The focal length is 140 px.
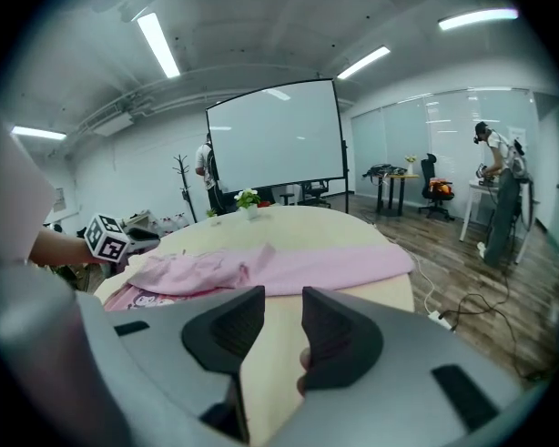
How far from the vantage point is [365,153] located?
125.52 inches

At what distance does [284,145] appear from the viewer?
42.33 inches

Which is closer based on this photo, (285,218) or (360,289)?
(360,289)

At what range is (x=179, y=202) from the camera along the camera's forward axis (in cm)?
273.9

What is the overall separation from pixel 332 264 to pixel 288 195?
1541 millimetres

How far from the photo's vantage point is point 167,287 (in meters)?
0.231

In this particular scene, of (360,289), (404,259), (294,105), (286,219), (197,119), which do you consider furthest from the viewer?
(197,119)

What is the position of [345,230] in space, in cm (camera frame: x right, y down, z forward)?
(20.5, 2.3, 40.1)

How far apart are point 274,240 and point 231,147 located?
1.127 meters

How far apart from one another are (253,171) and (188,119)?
9.335 ft

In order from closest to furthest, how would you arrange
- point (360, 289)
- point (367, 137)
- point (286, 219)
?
point (360, 289), point (286, 219), point (367, 137)

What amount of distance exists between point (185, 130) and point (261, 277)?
3688mm

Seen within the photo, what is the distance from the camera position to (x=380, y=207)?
2.296 metres

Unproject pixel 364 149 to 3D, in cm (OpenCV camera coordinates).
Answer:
(236.8, -206.3, 317.6)

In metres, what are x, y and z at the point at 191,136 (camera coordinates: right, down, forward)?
(-1.976, -1.936, 2.468)

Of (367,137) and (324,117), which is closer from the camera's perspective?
(324,117)

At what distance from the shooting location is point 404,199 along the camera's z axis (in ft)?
8.076

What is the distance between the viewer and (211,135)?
111.1 cm

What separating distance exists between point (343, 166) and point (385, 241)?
98.0 cm

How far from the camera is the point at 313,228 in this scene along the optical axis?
45.6 cm

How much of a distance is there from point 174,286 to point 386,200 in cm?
397.0

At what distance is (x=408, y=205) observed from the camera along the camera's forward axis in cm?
240.8

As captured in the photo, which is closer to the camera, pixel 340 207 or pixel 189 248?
pixel 189 248
